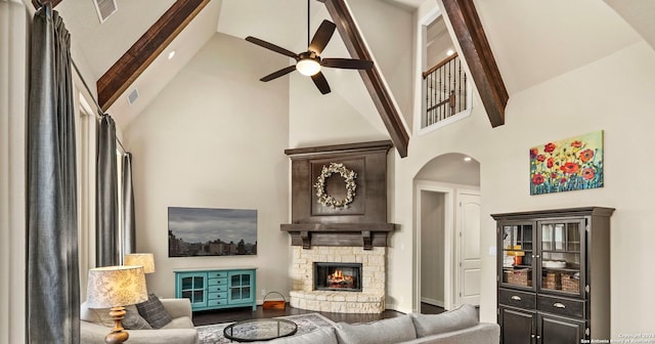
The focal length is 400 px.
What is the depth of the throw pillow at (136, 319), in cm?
358.7
